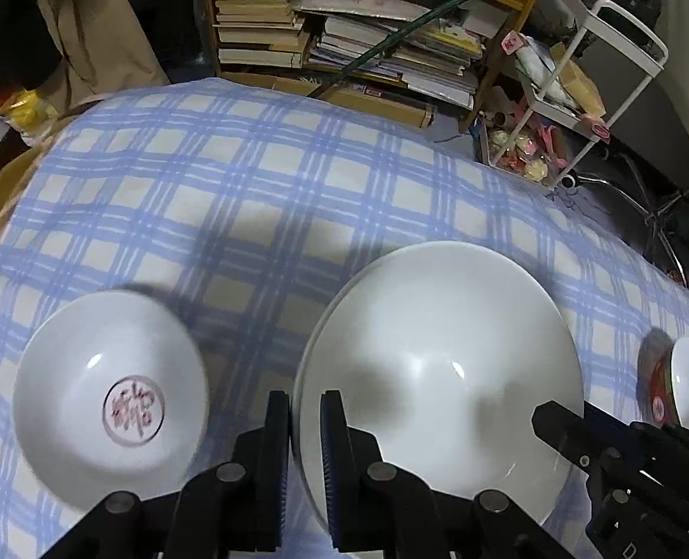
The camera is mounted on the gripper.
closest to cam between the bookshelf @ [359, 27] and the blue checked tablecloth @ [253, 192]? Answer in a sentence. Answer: Out of the bookshelf @ [359, 27] and the blue checked tablecloth @ [253, 192], closest to the camera is the blue checked tablecloth.
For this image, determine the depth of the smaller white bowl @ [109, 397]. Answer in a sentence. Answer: The camera sees the smaller white bowl @ [109, 397] at a depth of 174 mm.
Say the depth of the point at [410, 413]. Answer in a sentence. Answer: The point at [410, 413] lies at roughly 172 mm from the camera.
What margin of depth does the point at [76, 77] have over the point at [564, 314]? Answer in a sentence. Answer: The camera's distance to the point at [76, 77] is greater than its distance to the point at [564, 314] by 338 mm.
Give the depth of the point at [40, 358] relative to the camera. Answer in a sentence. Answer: From the look of it, the point at [40, 358] is 140 mm from the camera.
